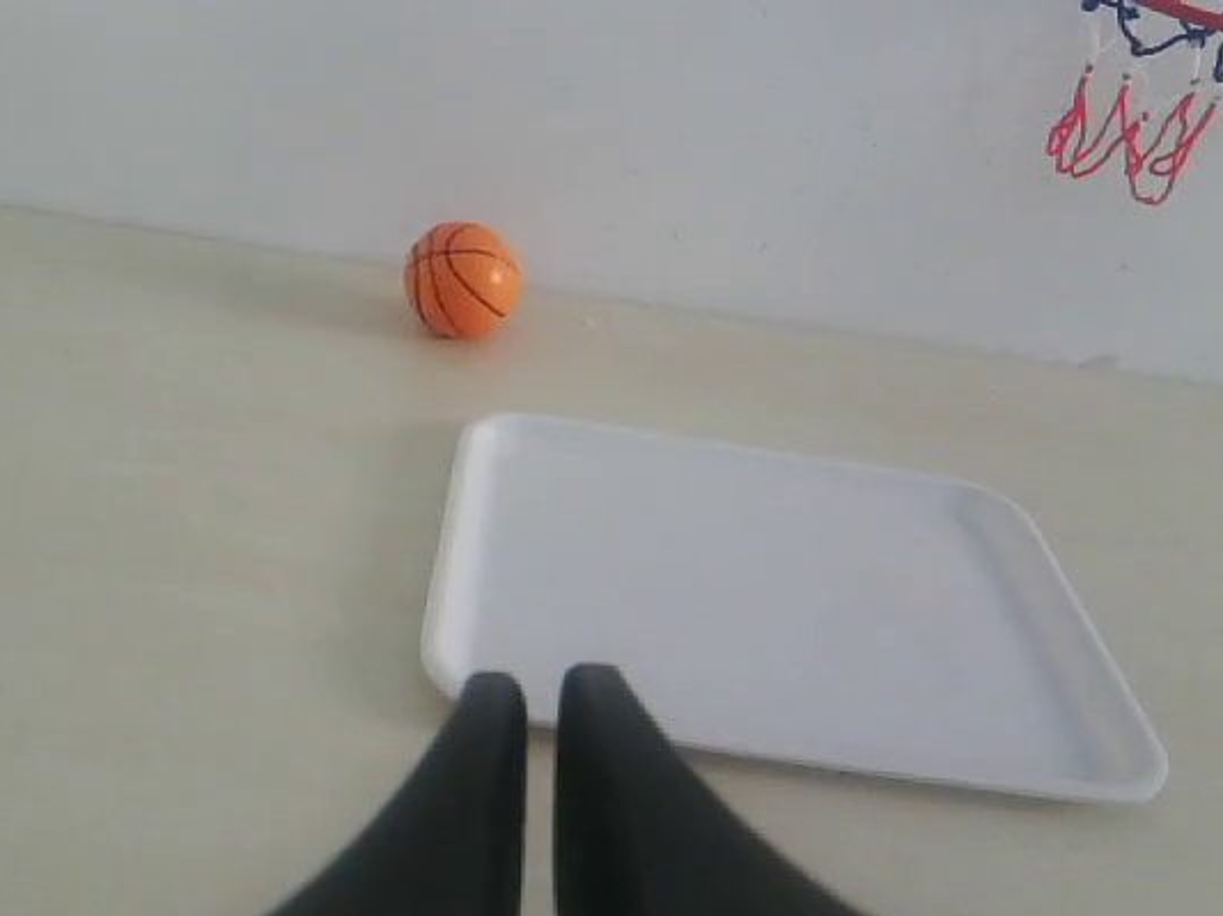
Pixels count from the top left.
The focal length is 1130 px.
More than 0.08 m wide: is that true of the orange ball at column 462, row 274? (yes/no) No.
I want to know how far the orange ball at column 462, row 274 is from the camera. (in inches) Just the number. 22.9
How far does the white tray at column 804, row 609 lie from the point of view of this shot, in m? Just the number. 0.449
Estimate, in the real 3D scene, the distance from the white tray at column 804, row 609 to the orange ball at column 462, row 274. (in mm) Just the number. 254
